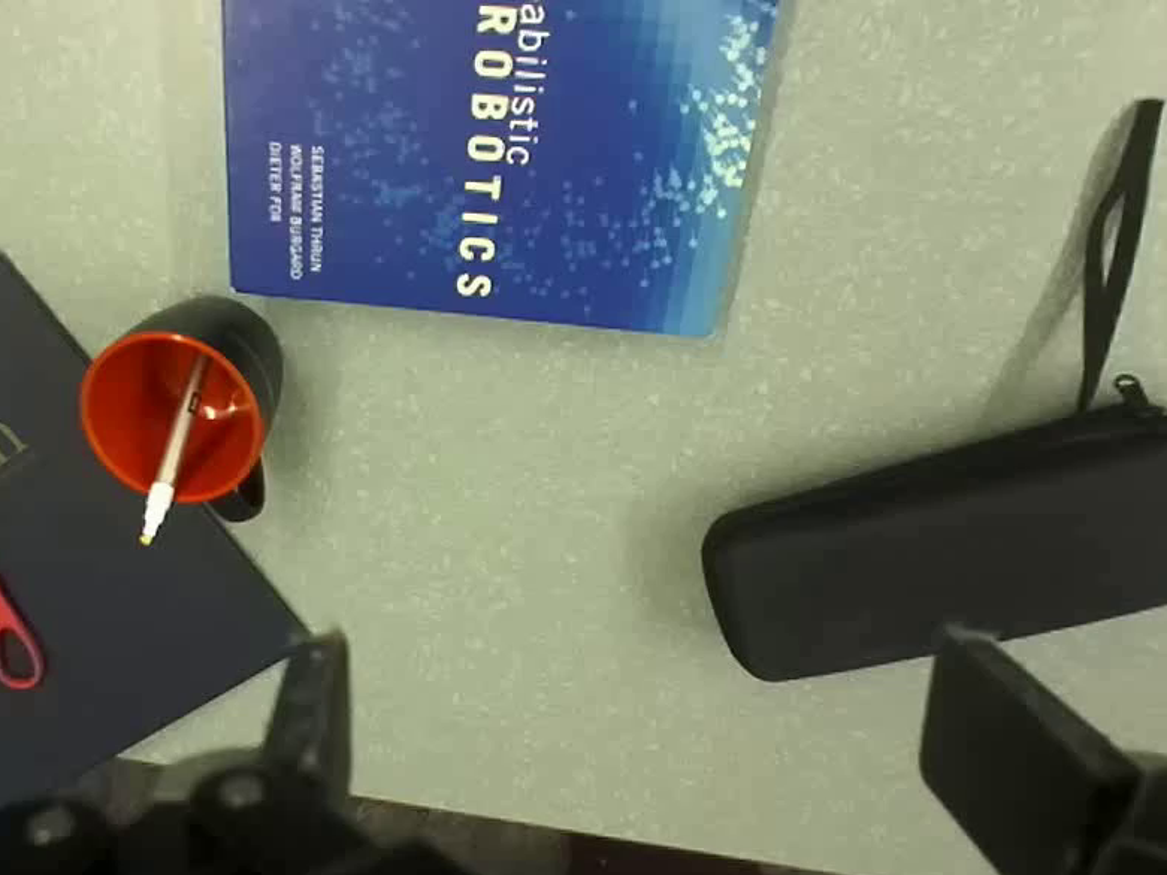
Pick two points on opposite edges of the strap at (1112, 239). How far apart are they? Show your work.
Real size ≈ 14.0 cm
Edges: (1083, 409), (1137, 101)
Apparent size = √((1137 - 1083)² + (409 - 101)²) = 313 px
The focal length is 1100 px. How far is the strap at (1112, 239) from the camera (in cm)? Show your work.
Depth = focal length × real size / apparent size = 1100 × 14.0 / 313 = 49.2 cm
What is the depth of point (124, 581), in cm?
66.3
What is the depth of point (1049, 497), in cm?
52.0
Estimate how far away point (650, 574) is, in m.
0.630
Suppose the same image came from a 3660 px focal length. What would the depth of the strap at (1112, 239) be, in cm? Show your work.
Depth = focal length × real size / apparent size = 3660 × 14.0 / 313 = 163.7 cm
